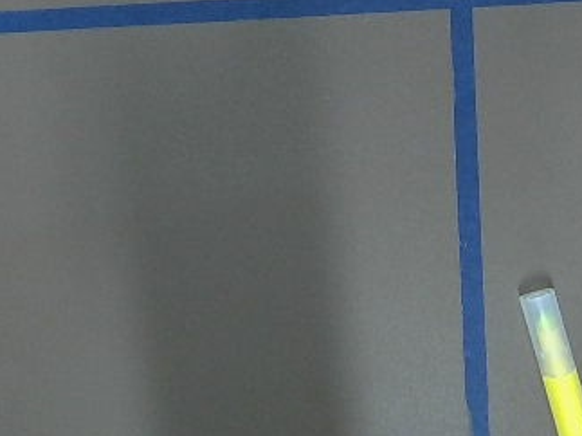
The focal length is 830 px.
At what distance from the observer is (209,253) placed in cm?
38.8

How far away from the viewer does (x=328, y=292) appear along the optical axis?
1.252ft

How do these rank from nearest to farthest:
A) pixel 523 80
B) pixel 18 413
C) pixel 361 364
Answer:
1. pixel 523 80
2. pixel 361 364
3. pixel 18 413

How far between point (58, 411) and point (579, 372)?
0.787 ft

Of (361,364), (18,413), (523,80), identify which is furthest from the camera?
(18,413)

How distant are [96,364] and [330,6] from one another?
19.7cm

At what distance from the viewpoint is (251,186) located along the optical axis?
1.254ft

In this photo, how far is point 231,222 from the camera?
0.385 metres

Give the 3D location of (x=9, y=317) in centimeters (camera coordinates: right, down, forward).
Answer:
(-13.0, 4.6, 40.6)

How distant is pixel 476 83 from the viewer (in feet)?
1.186

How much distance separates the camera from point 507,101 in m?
0.360

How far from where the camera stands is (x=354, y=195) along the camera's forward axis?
0.375 metres

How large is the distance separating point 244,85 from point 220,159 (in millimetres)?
35

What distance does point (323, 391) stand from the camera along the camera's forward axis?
1.268ft

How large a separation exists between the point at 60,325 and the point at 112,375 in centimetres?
3.4

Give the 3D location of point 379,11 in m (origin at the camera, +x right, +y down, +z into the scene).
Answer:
(0.039, -0.092, 0.365)

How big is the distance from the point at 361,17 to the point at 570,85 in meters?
0.098

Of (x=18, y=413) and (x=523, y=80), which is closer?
(x=523, y=80)

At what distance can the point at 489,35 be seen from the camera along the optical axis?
358 mm

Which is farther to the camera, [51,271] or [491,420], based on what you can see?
[51,271]

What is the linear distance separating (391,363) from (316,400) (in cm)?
3.9

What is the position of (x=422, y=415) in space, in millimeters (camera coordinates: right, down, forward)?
(60, 89, 380)

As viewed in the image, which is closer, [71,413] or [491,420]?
[491,420]
